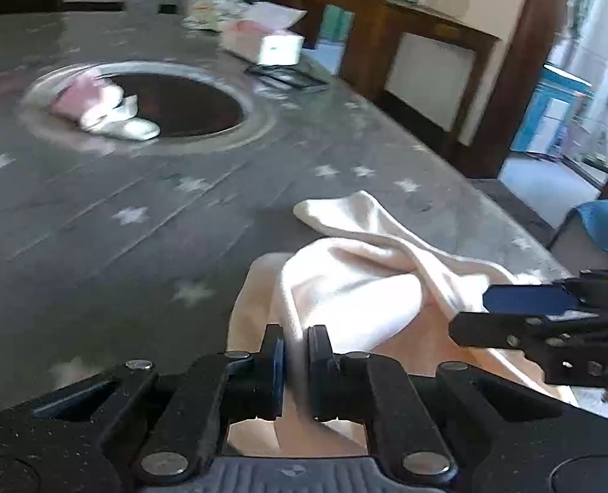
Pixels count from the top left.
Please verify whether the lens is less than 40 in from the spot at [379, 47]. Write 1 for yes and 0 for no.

0

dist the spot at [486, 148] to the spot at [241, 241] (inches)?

Estimated: 88.5 in.

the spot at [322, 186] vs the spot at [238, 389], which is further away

I think the spot at [322, 186].

